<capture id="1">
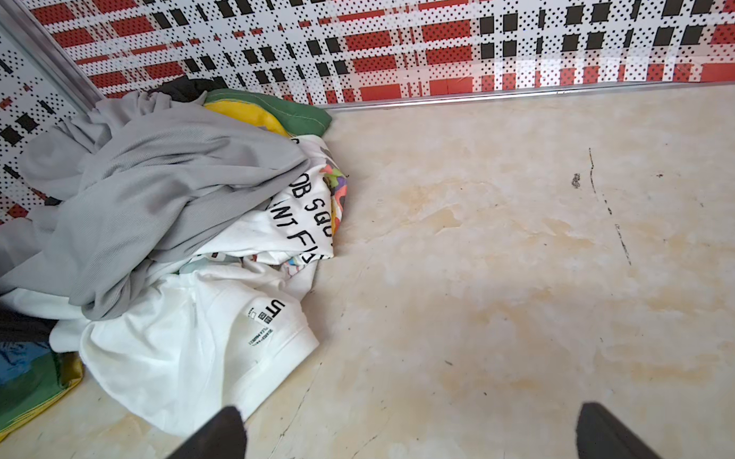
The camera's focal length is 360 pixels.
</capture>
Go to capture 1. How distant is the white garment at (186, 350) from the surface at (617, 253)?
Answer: approx 378 mm
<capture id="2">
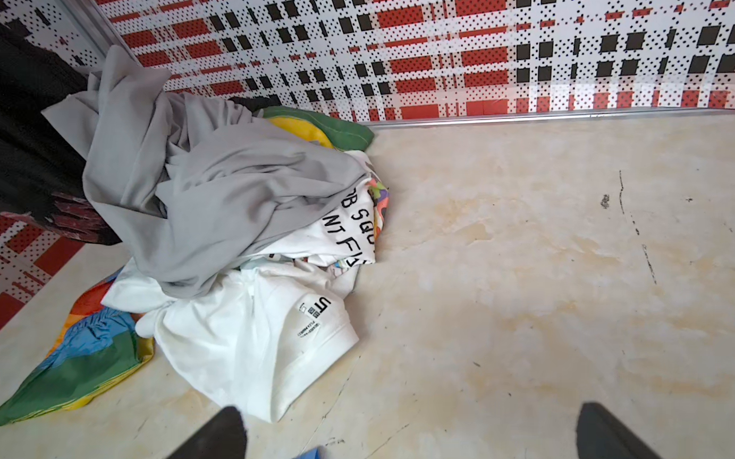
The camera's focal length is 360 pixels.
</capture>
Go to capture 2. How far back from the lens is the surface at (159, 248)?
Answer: 378 mm from the camera.
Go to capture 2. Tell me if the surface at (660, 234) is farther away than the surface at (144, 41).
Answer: No
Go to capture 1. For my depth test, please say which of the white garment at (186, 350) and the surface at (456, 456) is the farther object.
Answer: I think the white garment at (186, 350).
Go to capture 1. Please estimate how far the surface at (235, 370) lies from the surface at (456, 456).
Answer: Close to 177 mm.
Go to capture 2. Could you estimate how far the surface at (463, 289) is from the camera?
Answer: Close to 347 mm.
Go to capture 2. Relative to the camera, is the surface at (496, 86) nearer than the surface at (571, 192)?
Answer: No
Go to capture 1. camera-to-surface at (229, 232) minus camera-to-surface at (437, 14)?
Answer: Roughly -132 mm.
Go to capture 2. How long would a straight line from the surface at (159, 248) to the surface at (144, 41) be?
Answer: I'd say 489 mm.
